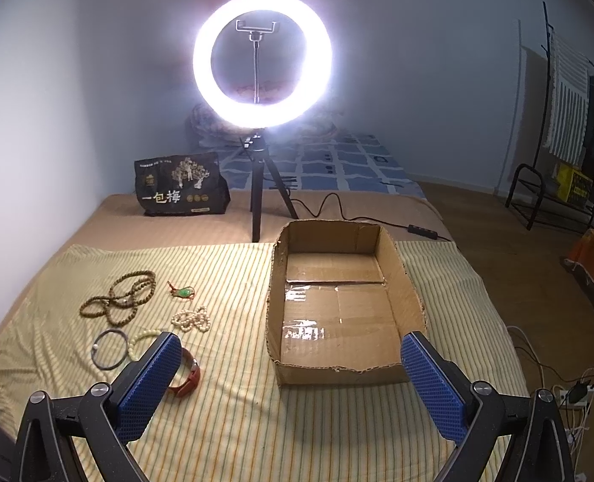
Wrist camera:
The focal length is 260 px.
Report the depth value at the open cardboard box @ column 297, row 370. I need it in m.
The depth is 0.218m.
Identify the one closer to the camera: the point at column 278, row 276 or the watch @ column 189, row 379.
The watch @ column 189, row 379 is closest.
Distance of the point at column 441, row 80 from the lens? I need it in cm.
About 129.2cm from the camera.
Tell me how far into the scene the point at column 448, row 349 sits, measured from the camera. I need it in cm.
Depth: 28.4cm.
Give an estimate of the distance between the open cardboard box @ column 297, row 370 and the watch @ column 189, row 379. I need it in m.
About 0.127m, straight-line.
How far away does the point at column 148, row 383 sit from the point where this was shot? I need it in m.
0.070m, roughly.
